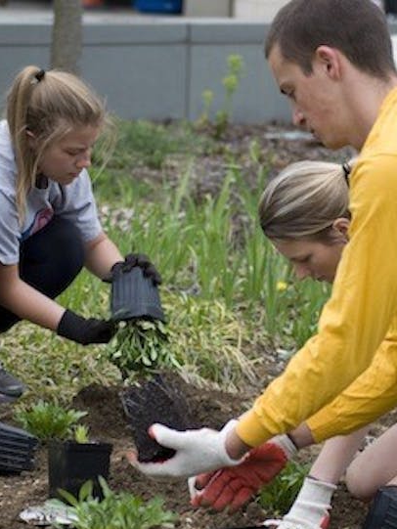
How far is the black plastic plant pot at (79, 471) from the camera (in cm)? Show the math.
Edges: (47, 467), (110, 467)
True size ≈ 15.1 cm
Size in the image = 110 − 47 = 63 px
Focal length ≈ 1670 px
Depth = focal length × true size ÷ size in the image = 1670 × 15.1 ÷ 63 = 400.3 cm
